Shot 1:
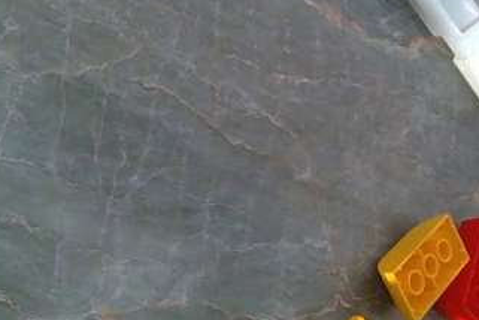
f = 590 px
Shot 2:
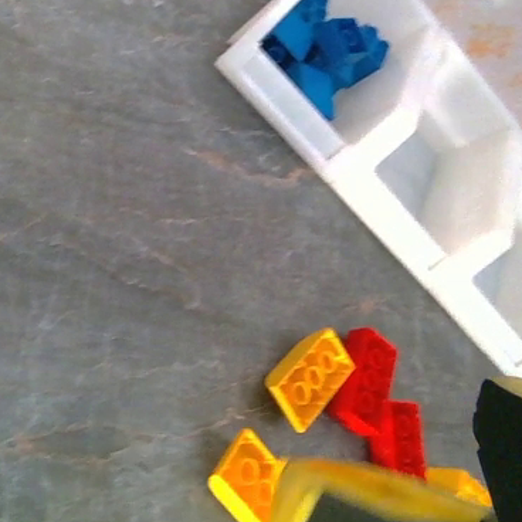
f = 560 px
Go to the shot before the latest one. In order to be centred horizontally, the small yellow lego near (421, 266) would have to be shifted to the left.
